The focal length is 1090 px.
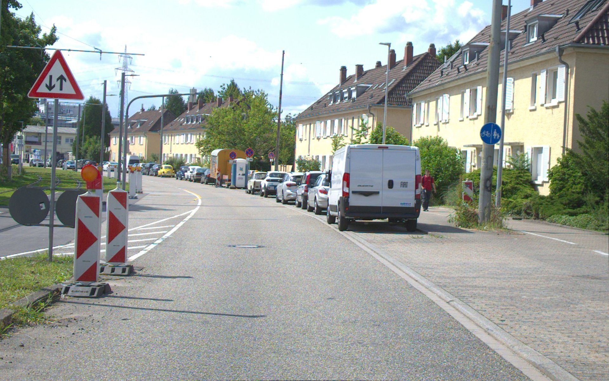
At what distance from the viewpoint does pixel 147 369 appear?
8301 mm

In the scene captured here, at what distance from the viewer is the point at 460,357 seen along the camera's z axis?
901 centimetres

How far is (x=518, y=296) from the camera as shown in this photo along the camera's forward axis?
14005mm

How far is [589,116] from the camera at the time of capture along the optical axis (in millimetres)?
35540

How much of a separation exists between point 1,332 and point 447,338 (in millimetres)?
4025

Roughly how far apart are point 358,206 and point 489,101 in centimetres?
2480

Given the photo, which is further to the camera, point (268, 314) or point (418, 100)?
point (418, 100)

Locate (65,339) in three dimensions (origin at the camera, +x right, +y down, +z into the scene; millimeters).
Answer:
(-2114, 1352, 9685)

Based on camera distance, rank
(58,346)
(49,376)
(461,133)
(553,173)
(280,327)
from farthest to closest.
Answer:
(461,133), (553,173), (280,327), (58,346), (49,376)

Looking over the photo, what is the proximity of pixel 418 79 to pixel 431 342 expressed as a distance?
226 feet

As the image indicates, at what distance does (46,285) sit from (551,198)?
25260mm

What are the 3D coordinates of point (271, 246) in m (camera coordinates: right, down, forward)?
(-0.63, 1.20, 21.95)

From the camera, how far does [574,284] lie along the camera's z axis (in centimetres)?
1577

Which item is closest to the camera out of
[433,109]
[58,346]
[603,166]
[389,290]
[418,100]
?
[58,346]

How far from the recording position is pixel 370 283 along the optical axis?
49.5 feet

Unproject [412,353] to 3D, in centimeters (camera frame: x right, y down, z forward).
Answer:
(92, 140, 914)

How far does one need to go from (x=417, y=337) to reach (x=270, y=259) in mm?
8810

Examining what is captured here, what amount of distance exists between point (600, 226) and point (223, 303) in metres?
19.4

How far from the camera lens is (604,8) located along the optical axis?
40643 mm

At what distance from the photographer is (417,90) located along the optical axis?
77.1 metres

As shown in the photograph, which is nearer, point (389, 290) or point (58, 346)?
point (58, 346)

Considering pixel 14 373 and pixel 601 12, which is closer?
pixel 14 373

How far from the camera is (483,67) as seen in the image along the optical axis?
5361cm
